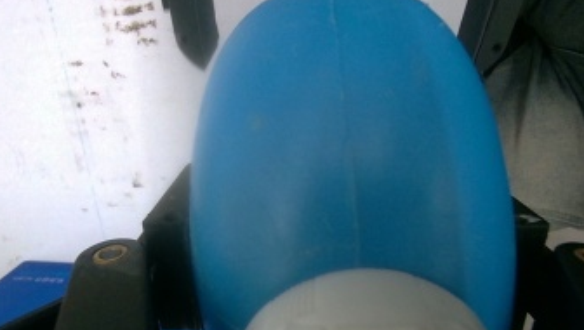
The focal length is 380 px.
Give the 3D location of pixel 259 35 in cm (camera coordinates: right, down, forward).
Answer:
(-0.7, -2.6, 7.7)

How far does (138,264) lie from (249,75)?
0.04 meters

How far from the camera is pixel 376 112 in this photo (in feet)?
0.23

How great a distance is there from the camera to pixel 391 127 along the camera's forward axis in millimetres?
68

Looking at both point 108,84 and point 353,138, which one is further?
point 108,84

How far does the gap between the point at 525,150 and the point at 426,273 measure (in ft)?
1.30

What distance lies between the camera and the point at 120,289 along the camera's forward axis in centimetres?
6.4

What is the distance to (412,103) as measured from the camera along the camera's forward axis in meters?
0.07

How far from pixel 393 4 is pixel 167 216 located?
2.51 inches

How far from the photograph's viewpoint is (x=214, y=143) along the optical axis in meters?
0.07

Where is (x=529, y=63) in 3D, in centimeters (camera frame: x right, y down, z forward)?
(26.6, -11.4, 42.3)

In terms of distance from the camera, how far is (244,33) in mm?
79

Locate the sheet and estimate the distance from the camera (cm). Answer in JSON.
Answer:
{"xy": [26, 118], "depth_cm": 30.1}

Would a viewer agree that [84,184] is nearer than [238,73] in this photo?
No

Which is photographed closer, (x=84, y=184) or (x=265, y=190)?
(x=265, y=190)

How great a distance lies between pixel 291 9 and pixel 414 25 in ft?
0.08

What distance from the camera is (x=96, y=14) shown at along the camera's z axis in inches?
10.58

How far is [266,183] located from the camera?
6.8cm
